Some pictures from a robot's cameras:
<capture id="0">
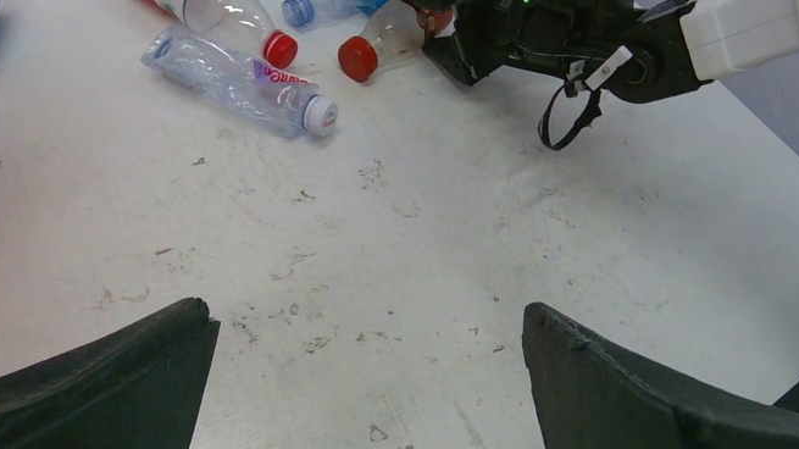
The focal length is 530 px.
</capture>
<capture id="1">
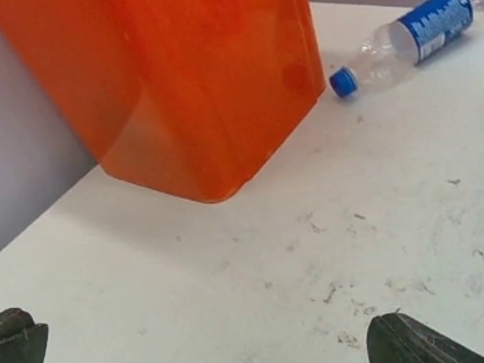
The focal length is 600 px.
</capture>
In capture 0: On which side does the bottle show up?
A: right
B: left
B
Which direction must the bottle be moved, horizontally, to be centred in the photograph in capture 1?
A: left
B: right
A
